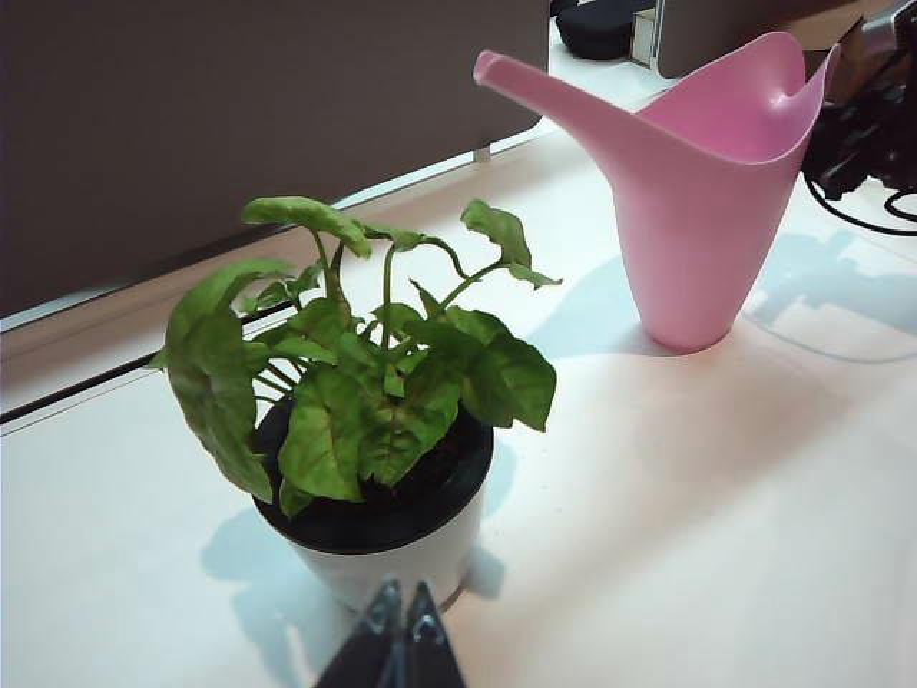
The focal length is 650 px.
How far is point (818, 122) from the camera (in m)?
0.476
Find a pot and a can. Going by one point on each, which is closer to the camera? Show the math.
Pot: pixel (380, 551), depth: about 30.8 cm
Can: pixel (702, 214), depth: about 42.6 cm
Comparison: 30.8 < 42.6
Answer: pot
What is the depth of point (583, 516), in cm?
45.6
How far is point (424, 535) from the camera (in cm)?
31.2
